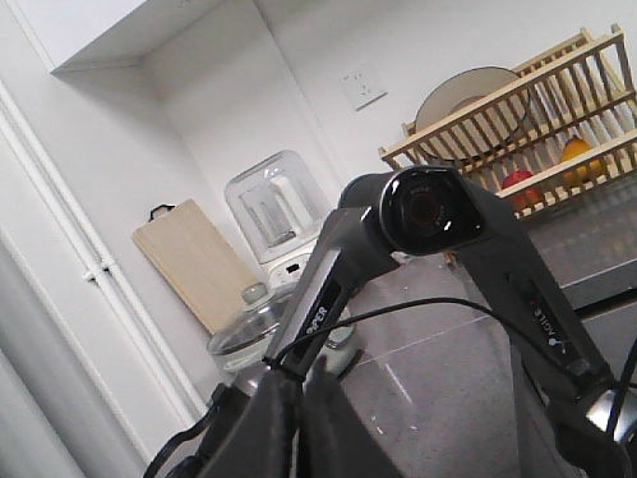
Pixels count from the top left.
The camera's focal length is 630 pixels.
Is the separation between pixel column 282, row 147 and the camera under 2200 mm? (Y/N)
Y
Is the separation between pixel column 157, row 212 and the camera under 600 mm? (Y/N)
N
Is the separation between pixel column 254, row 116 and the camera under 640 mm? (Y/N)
N
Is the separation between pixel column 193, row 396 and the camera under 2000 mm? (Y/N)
Y
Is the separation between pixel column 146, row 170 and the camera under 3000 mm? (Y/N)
Y
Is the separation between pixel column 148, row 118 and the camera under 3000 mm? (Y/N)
Y
